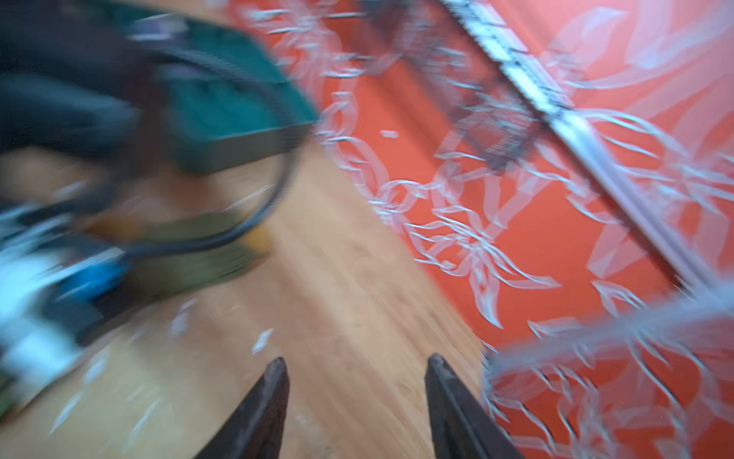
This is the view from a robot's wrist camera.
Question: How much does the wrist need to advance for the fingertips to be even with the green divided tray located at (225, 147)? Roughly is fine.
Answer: 12 inches.

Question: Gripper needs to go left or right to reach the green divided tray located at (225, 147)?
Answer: Looks like left.

